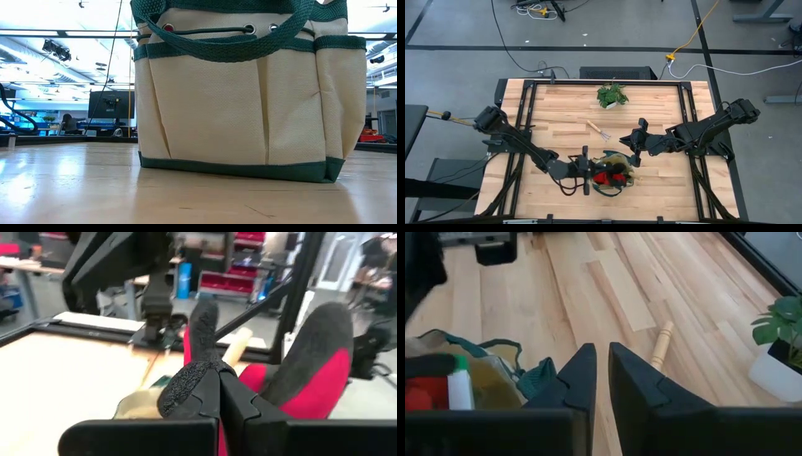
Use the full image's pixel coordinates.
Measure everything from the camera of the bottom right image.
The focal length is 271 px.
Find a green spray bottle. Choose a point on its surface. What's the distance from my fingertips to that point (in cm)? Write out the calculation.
Where the fingertips would meet: at (603, 353), depth ≈ 10.9 cm
Green spray bottle: at (460, 391), depth ≈ 19.6 cm
Ahead = object depth − fingertip depth = 19.6 − 10.9 = 8.7 cm
Right of the fingertips ≈ -9.6 cm
Down from the fingertips ≈ 4.3 cm
Straight-line distance = √(ahead² + right² + down²) = √(8.7² + (-9.6)² + 4.3²) = 13.7 cm
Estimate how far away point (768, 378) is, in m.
0.349
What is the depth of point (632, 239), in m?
0.582
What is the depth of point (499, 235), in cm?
20.2
